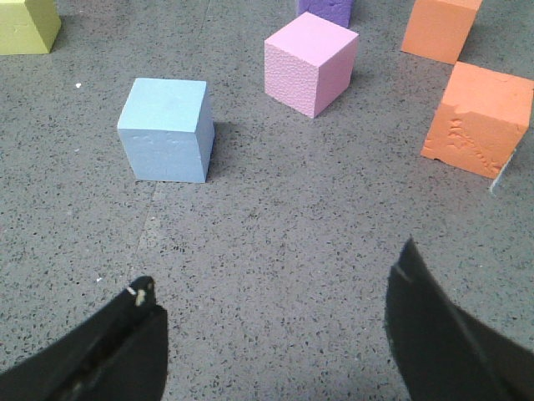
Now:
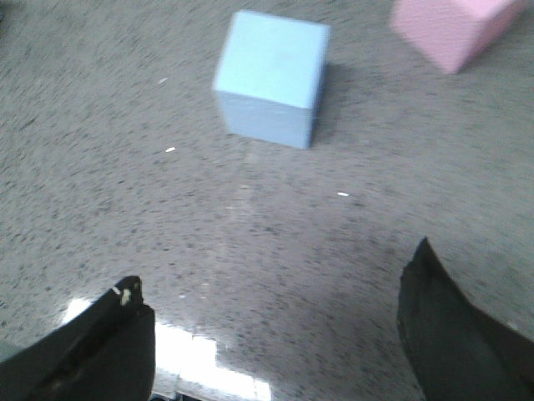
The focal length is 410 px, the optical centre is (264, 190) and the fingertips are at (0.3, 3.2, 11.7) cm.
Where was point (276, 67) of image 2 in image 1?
[169, 109]
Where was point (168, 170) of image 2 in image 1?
[81, 217]
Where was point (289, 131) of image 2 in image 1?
[187, 163]
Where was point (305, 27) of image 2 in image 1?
[191, 83]
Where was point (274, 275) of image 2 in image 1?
[182, 284]
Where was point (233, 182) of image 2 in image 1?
[142, 217]
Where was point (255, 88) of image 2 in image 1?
[152, 124]
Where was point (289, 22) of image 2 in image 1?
[179, 80]
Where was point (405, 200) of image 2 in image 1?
[289, 207]
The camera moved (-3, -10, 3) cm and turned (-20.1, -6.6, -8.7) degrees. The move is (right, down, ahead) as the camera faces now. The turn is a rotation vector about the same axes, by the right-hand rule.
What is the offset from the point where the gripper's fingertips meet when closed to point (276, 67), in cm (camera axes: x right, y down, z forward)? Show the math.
Match in image 1: (169, 109)
Lens distortion: small
Without the rotation = (169, 109) rotated by (20.1, 6.6, 8.7) degrees = (234, -68)
Disparity in y = -68 − 67 = -135 px
Pixels from centre = -68 − 190 = -258 px
Depth = (focal length × move down − pixels from centre × move ahead) ÷ disparity = (410 × (-10) − (-258) × 3) ÷ (-135) = (-4100 − (-774)) ÷ (-135) = -3326 ÷ (-135) = 24.6 cm
Right of the camera = (x − centre x) × depth ÷ focal length = (276 − 264) × 24.6 ÷ 410 = 0.7 cm
Down from the camera = (y − centre y) × depth ÷ focal length = (67 − 190) × 24.6 ÷ 410 = -7.4 cm
Offset = (right, down, depth) − fingertips = (0.7, -7.4, 24.6) − (0.3, 3.2, 11.7) = (0.4, -10.6, 12.9) cm
If I closed now, would that point be between the fingertips? no
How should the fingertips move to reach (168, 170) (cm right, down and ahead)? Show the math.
Match in image 1: (81, 217)
Lens distortion: small
Without the rotation = (81, 217) rotated by (20.1, 6.6, 8.7) degrees = (137, 47)
Disparity in y = 47 − 170 = -123 px
Pixels from centre = 47 − 190 = -143 px
Depth = (focal length × move down − pixels from centre × move ahead) ÷ disparity = (410 × (-10) − (-143) × 3) ÷ (-123) = (-4100 − (-429)) ÷ (-123) = -3671 ÷ (-123) = 29.8 cm
Right of the camera = (x − centre x) × depth ÷ focal length = (168 − 264) × 29.8 ÷ 410 = -7.0 cm
Down from the camera = (y − centre y) × depth ÷ focal length = (170 − 190) × 29.8 ÷ 410 = -1.5 cm
Offset = (right, down, depth) − fingertips = (-7.0, -1.5, 29.8) − (0.3, 3.2, 11.7) = (-7.3, -4.7, 18.1) cm
If I closed now, would that point be between the fingertips? no
